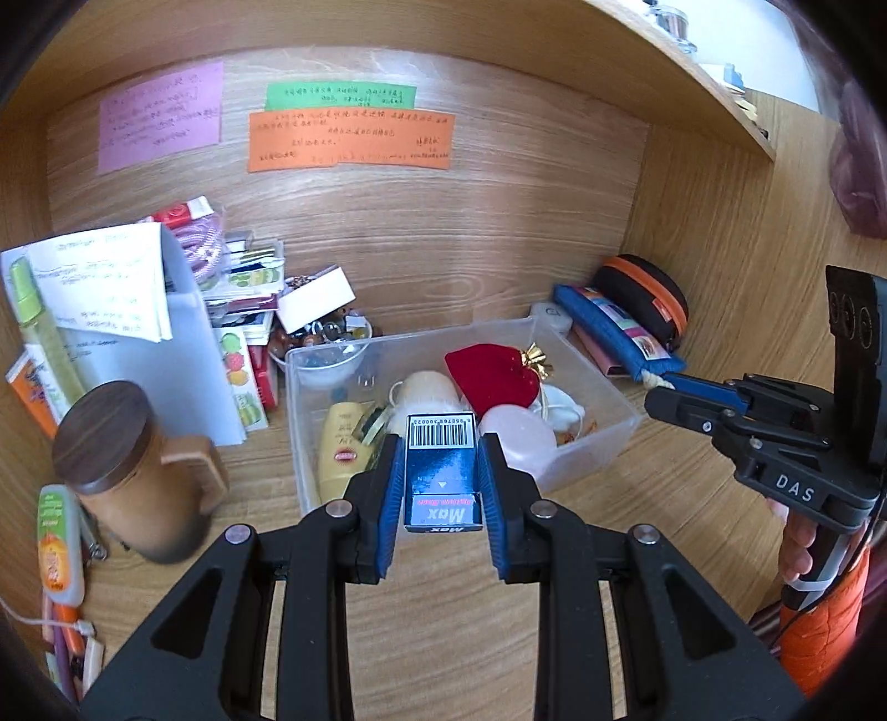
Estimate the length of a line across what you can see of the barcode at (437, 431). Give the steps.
True size ≈ 2.4 cm
Edges: (409, 432), (473, 430)
Size in pixels = √((473 - 409)² + (432 - 430)²) = 64 px
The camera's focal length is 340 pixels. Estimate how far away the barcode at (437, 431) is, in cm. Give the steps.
Distance from the camera = focal length · true size / size in pixels = 340 · 2.4 / 64 = 12.8 cm
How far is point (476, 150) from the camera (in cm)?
32.8
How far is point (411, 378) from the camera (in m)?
0.288
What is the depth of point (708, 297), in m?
0.355
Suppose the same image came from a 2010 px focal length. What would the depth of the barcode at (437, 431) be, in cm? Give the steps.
Distance from the camera = focal length · true size / size in pixels = 2010 · 2.4 / 64 = 75.4 cm
